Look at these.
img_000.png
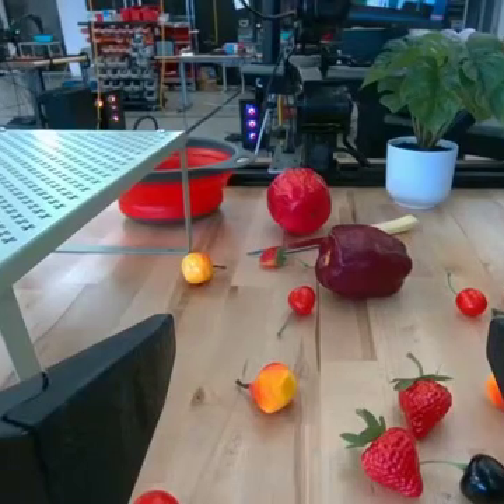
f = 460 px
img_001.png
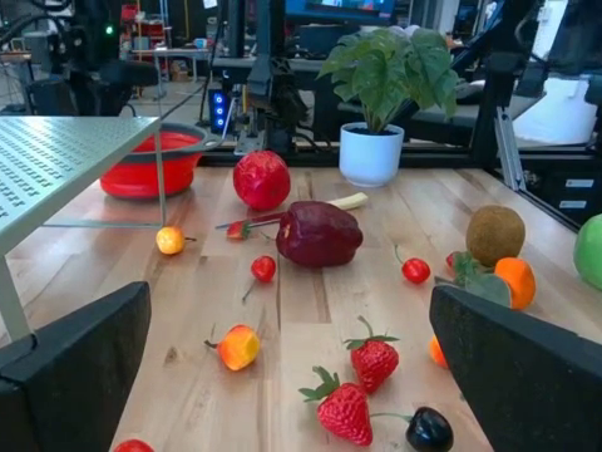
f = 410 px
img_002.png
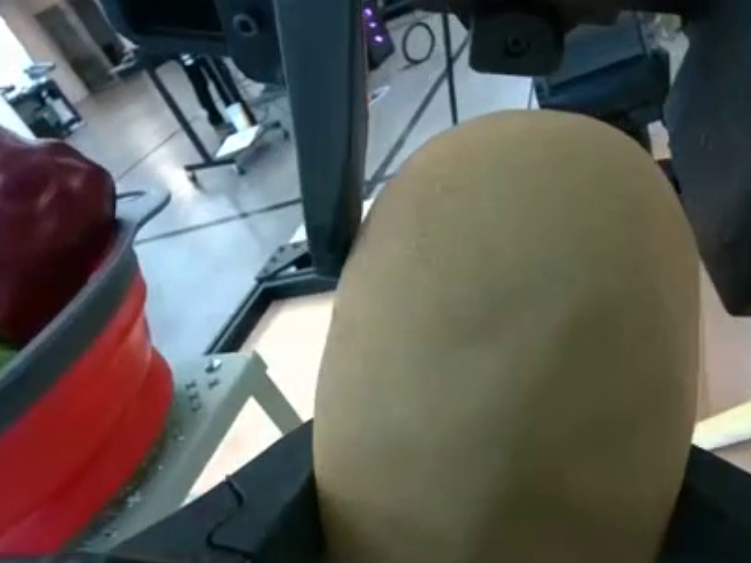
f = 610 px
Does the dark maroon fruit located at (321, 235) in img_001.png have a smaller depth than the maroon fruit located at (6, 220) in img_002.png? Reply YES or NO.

NO

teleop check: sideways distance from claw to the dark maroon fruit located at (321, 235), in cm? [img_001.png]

5.6 cm right

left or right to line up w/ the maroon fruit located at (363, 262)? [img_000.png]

right

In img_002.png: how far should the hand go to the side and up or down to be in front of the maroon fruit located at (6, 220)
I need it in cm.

16.0 cm left / 1.7 cm up

